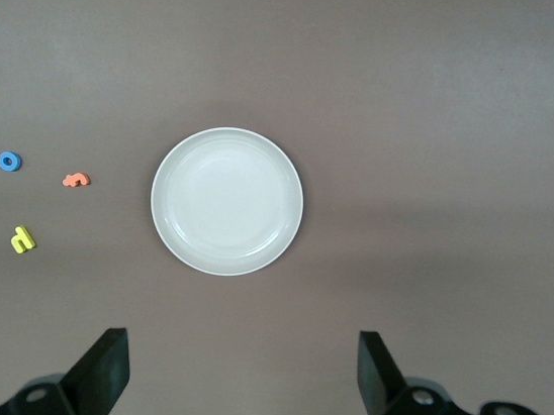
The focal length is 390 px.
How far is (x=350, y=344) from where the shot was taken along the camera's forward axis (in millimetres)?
596

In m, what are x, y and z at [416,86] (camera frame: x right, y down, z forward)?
(0.186, -0.162, 0.519)

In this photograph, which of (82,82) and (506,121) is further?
(506,121)

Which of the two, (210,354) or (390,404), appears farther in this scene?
(210,354)

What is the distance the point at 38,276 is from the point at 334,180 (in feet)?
1.432

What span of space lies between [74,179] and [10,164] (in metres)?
0.088

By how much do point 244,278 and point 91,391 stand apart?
1.466ft

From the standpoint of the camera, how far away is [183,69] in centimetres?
49.8

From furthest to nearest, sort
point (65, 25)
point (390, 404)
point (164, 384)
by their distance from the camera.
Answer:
point (164, 384) → point (65, 25) → point (390, 404)

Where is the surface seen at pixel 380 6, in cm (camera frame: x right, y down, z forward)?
(13.3, -25.9, 49.5)

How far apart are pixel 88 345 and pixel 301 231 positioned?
1.168 ft

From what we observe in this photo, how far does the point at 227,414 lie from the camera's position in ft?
2.001

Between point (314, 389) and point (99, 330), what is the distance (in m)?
0.335

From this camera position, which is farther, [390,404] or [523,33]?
[523,33]

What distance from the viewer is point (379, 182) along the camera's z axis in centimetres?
54.5

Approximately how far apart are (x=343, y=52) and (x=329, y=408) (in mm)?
530

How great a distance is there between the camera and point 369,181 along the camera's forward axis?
1.784ft

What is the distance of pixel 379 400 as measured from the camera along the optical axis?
12.1 centimetres

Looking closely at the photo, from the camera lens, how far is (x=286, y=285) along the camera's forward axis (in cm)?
57.0

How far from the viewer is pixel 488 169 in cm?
54.9

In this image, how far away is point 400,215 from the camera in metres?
0.557

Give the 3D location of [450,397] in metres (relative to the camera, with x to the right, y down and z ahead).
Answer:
(0.274, 0.301, 0.624)

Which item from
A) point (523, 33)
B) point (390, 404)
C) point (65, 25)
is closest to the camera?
point (390, 404)
